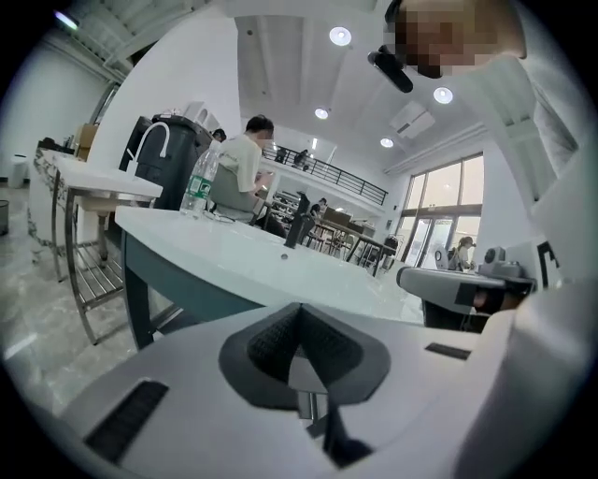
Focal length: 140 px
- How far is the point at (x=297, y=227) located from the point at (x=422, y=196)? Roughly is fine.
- 19 ft.
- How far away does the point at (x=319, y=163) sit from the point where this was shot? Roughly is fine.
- 18 ft.
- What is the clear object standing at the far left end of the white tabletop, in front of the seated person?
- A plastic bottle
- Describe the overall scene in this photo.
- A fisheye view looks past a gripper with dark jaws across a white table in a bright, high-ceilinged room. Several people are seated in the background, and a person with a blurred face leans in at the top right. There is a railed upper level at the back and tall windows on the right.
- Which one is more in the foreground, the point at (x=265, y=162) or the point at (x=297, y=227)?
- The point at (x=297, y=227).
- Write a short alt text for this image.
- Fisheye view from a gripper facing a white table in a bright indoor workspace with people seated beyond it.
